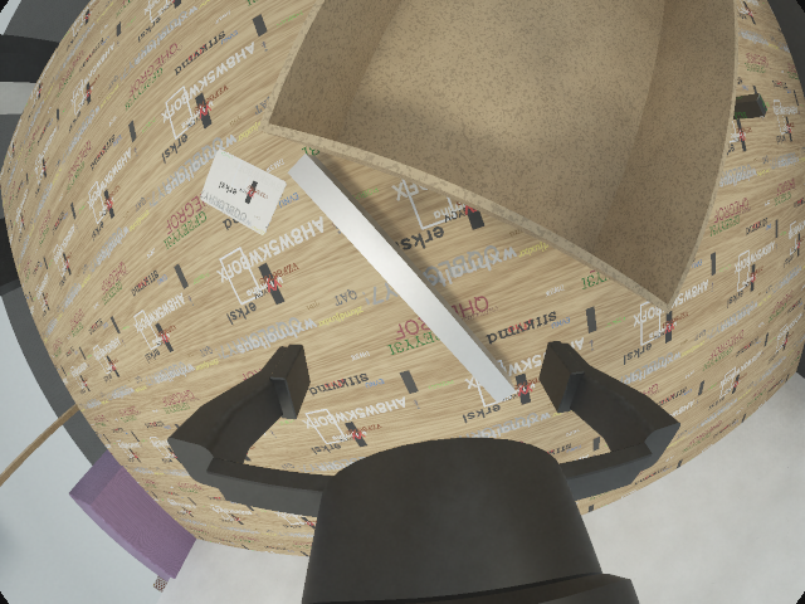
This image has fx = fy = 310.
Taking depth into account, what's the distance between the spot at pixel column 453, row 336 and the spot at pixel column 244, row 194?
22.7 cm
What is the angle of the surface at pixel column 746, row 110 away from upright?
0 deg
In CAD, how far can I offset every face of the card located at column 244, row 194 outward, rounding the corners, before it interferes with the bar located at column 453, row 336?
1.5 cm
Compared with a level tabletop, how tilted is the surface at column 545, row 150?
0 deg
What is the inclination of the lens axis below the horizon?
69 deg
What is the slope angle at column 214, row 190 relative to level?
0 deg
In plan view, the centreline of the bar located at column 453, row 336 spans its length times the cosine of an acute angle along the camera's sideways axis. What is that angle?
49 deg
